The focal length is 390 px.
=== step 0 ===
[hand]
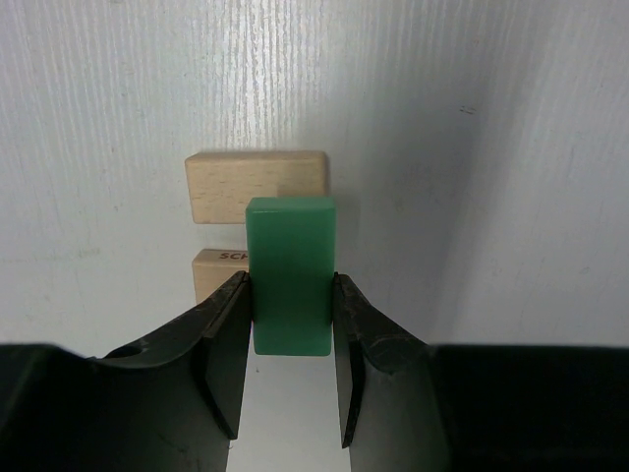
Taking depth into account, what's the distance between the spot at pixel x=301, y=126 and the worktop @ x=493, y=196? 9.2 centimetres
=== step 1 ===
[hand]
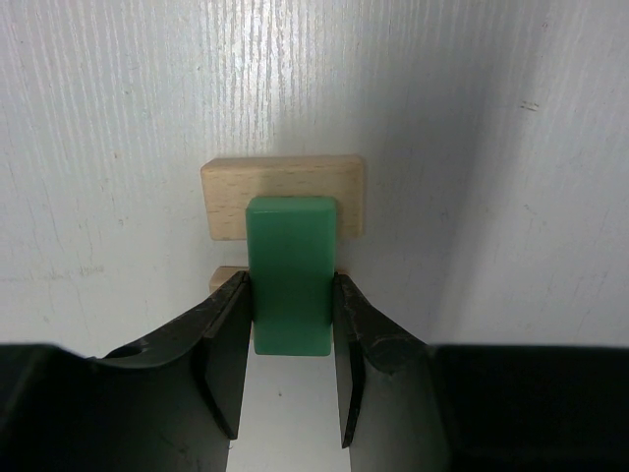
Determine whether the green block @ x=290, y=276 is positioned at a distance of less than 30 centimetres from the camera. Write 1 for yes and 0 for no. 1
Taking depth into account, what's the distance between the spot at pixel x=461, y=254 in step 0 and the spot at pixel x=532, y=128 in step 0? 6.3 centimetres
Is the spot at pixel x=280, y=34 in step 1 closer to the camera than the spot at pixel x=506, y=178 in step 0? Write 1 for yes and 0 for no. 1
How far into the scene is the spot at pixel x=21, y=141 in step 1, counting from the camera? 15.5 centimetres
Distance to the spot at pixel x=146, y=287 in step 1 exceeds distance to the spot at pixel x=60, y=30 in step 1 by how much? 4.2 centimetres
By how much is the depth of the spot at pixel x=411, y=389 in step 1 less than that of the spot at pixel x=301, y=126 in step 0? 12.4 centimetres
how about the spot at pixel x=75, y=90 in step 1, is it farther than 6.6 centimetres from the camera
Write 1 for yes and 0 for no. 1
